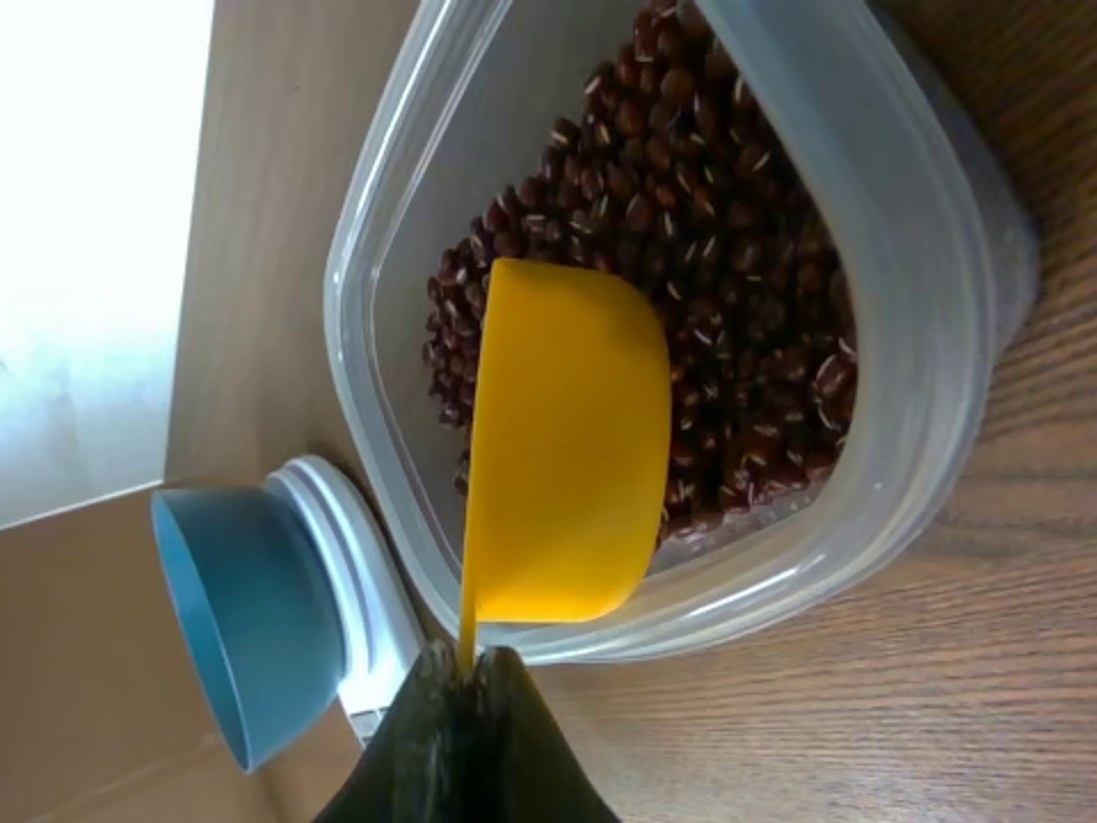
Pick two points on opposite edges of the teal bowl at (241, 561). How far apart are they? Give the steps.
Real size ≈ 14.1 cm
Edges: (218, 489), (296, 736)
Size in the image = √((296 - 218)² + (736 - 489)²) = 259 px
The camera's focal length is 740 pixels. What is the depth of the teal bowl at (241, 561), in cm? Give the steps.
Distance from the camera = focal length × real size / size in the image = 740 × 14.1 / 259 = 40.3 cm
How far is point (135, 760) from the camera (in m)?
1.058
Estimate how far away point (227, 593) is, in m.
0.364
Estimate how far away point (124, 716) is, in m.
1.073
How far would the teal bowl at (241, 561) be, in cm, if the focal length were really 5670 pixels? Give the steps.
Distance from the camera = focal length × real size / size in the image = 5670 × 14.1 / 259 = 308.7 cm
